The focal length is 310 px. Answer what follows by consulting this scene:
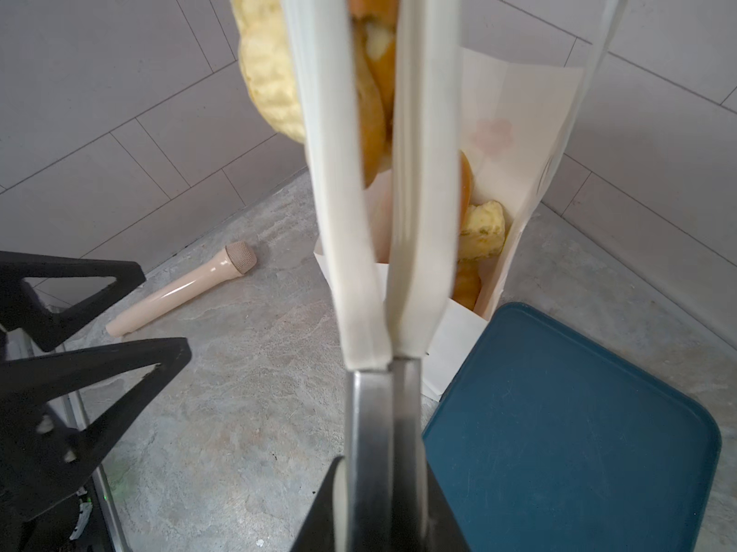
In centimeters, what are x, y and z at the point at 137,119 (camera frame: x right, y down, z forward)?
(-32.5, -20.6, 45.8)

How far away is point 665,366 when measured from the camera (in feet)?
1.242

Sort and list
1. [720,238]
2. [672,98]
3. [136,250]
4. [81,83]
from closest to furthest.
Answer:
1. [672,98]
2. [720,238]
3. [81,83]
4. [136,250]

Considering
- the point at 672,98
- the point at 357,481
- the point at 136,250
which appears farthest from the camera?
the point at 136,250

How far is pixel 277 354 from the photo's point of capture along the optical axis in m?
0.441

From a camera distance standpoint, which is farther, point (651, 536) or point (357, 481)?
point (651, 536)

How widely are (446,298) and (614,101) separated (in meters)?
0.453

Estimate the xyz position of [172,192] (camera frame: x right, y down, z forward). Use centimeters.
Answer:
(-33.1, -13.1, 54.1)

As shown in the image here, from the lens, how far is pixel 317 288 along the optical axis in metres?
0.483

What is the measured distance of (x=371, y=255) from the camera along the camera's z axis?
0.211 ft

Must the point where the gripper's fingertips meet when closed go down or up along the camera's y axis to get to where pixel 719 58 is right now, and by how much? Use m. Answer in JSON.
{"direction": "up", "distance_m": 0.241}

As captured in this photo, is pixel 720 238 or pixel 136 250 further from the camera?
pixel 136 250

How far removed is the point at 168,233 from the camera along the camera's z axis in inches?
22.63

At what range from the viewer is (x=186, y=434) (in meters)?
0.405

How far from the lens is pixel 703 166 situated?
33.8cm

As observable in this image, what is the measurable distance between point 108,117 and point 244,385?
15.12 inches

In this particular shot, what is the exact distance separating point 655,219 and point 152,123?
0.701m

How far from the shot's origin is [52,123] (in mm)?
404

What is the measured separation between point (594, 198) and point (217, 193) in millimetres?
629

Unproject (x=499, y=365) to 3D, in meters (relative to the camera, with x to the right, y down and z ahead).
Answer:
(0.169, 0.111, 0.393)

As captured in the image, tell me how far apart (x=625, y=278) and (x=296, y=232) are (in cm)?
50.2

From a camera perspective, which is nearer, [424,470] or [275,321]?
[424,470]

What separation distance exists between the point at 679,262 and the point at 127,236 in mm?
823

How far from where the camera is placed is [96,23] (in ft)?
1.258

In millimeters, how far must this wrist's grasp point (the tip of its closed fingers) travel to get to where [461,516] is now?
322

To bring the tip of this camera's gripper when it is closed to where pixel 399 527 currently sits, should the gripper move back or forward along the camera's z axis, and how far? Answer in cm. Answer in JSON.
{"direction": "back", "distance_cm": 2.4}

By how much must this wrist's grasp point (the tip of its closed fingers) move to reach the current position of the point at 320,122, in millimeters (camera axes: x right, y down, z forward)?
(-9, -83, -31)
